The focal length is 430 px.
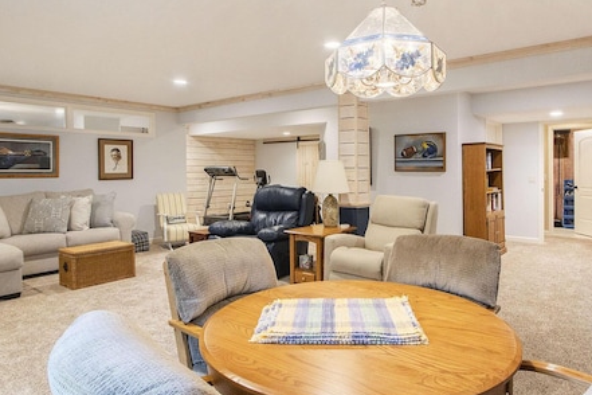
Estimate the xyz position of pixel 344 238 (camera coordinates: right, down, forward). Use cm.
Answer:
(46, 38, 397)

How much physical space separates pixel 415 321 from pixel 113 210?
17.6 feet

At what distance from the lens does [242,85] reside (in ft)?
18.8

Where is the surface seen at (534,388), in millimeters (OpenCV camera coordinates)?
(1308, 1042, 2314)

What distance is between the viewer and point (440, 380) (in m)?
1.14

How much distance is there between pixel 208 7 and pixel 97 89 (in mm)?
3615

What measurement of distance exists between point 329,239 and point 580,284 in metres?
2.62

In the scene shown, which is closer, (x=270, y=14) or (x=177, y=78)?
(x=270, y=14)

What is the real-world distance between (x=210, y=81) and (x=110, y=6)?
253cm

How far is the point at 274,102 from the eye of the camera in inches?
245

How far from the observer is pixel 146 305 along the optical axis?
13.0ft

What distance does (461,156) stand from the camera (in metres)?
5.13

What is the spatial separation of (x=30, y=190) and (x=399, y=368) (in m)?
6.20

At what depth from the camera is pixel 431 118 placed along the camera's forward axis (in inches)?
208

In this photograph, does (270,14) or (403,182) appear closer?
(270,14)

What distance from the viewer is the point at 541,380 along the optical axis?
2.40m

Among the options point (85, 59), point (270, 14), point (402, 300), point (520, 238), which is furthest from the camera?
point (520, 238)

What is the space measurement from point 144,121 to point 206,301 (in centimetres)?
601

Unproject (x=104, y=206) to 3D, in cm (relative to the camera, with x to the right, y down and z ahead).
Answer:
(-256, 11, 591)

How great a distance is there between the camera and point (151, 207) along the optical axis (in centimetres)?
727

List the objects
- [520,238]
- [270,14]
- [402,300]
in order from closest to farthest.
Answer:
[402,300] → [270,14] → [520,238]

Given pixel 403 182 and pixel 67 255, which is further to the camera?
pixel 403 182

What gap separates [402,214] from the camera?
3946 millimetres
